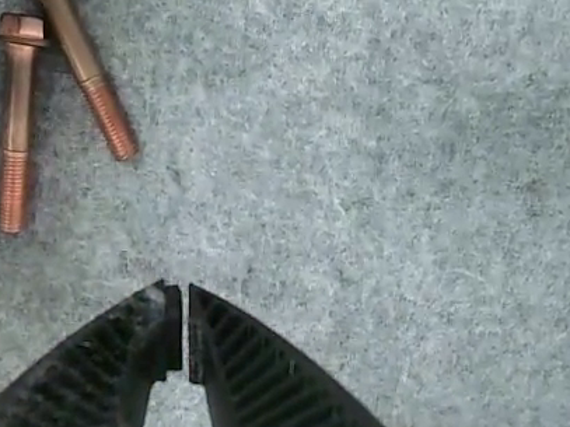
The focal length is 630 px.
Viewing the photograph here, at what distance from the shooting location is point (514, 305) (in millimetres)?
249

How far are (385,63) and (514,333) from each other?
0.372ft

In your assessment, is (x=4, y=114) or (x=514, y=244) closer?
(x=4, y=114)

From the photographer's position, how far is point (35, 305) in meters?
0.227

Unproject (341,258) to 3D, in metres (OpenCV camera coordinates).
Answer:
(0.021, 0.017, 0.237)

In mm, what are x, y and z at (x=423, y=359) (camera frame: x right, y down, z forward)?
(52, 55, 248)

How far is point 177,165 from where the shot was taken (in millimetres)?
224

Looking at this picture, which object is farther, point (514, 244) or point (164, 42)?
point (514, 244)

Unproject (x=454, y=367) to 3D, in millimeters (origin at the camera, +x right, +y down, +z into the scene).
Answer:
(64, 59, 250)

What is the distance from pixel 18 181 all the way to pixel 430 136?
146 mm

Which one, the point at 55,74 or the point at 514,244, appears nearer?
the point at 55,74

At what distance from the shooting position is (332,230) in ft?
0.772

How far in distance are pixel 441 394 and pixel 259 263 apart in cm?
8.8

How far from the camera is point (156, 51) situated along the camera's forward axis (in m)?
0.217

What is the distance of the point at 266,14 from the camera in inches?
8.66

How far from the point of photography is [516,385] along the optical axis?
25.5 cm

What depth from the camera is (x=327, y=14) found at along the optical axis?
0.223 m

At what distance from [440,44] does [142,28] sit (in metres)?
0.104

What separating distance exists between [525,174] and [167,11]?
0.141 meters

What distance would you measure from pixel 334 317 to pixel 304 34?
0.339 ft

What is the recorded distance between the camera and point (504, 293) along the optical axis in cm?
24.8
